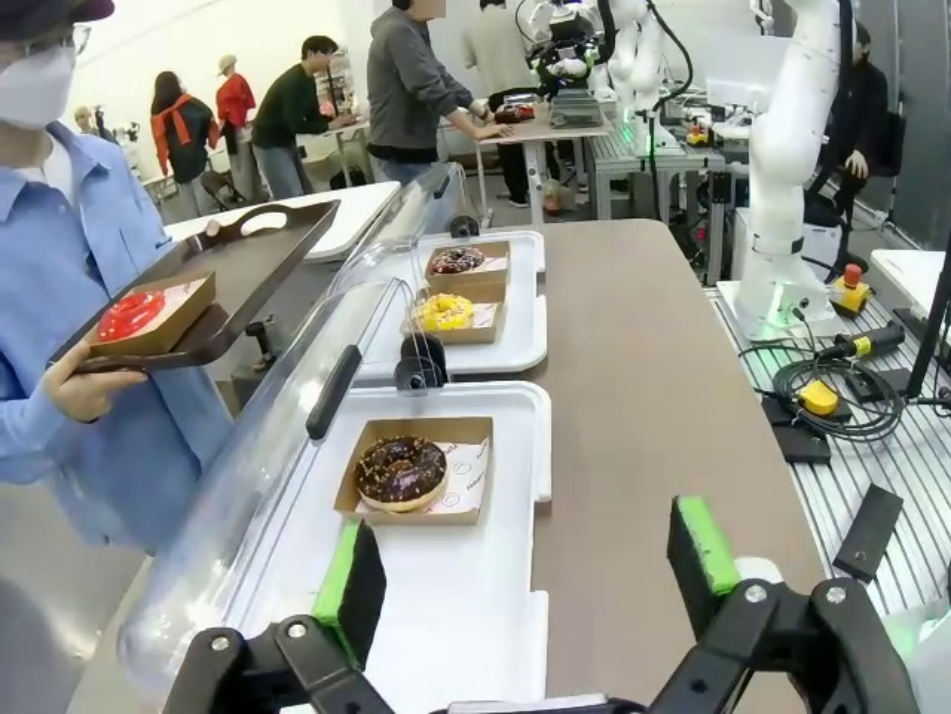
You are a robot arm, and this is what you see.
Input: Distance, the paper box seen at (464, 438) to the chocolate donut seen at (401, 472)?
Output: 8.6 cm
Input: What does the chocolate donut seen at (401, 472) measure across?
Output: 9.0 cm
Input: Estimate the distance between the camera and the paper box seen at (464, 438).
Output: 57.3 cm
